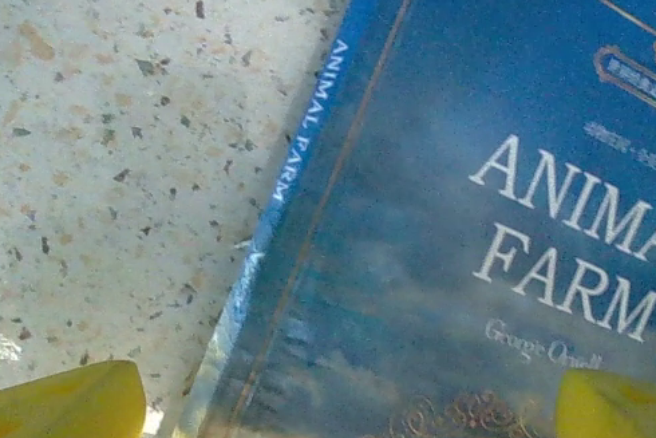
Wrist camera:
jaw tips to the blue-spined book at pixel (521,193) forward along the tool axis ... 1.5 inches
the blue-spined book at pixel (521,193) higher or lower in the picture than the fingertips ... higher
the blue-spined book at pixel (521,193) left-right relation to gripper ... right
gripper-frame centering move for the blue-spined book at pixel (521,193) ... 1.5 inches to the right and 0.9 inches up
